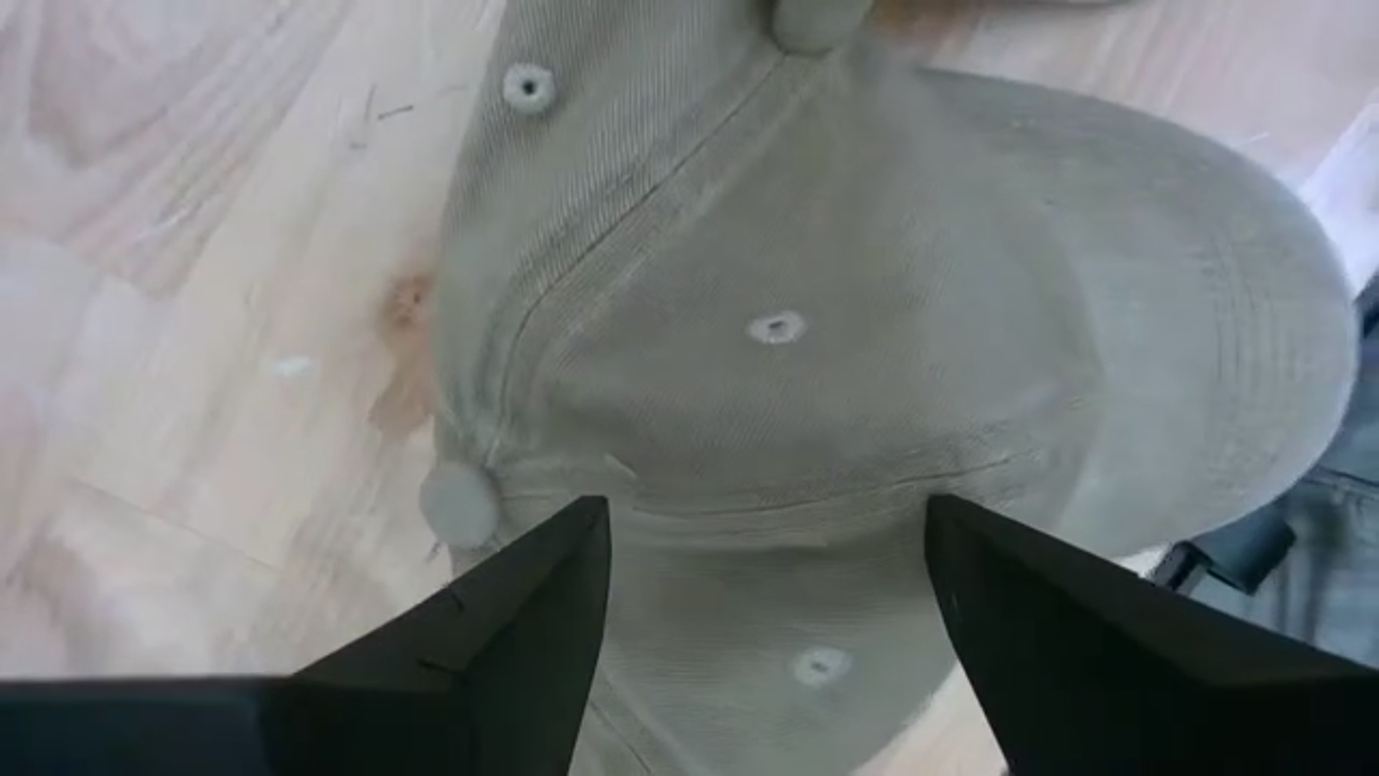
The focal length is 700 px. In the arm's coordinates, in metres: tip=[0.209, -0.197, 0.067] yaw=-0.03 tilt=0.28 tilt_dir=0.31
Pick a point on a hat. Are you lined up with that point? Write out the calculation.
Hat: at (845, 283)
Where the gripper would land: (715, 464)
Error right in the image ~ 0.025 m
Error up in the image ~ 0.034 m
Image right, in the arm's axes = (cos(yaw), sin(yaw)) = (cos(-0.03), sin(-0.03)) = (1.000, -0.030)
Image up, in the arm's axes = (-sin(yaw), cos(yaw)) = (0.030, 1.000)
Move = error right * image right + error up * image up = 0.025 * (1.000, -0.030) + 0.034 * (0.030, 1.000) = (0.026, 0.033) m
New position = tip + move = (0.209, -0.197) + (0.026, 0.033) = (0.235, -0.164) m
Length of the move = sqrt(0.026**2 + 0.033**2) = 0.042 m
Lined up (within 0.02 m)? 0.042 >= 0.02, so no
